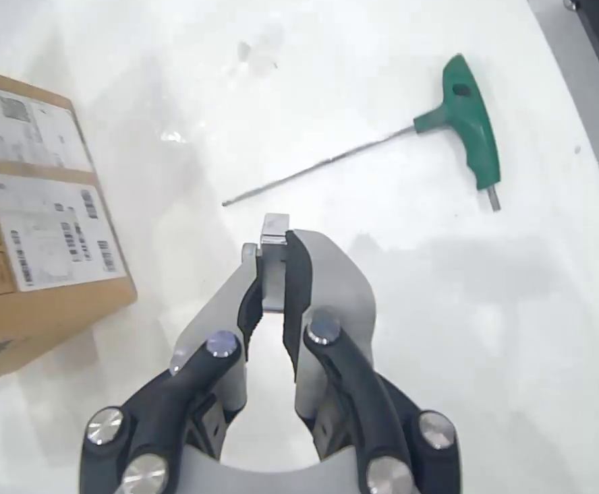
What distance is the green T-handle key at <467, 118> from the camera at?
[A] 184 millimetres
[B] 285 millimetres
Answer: A
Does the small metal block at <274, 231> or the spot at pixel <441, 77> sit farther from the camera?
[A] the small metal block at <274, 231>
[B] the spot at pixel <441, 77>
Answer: B
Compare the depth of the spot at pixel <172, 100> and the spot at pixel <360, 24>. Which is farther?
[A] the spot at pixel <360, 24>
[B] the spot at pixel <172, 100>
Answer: B
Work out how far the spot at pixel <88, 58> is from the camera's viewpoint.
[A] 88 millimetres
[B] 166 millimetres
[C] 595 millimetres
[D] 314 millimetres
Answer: D
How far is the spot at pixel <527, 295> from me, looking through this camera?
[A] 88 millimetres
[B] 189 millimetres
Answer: B
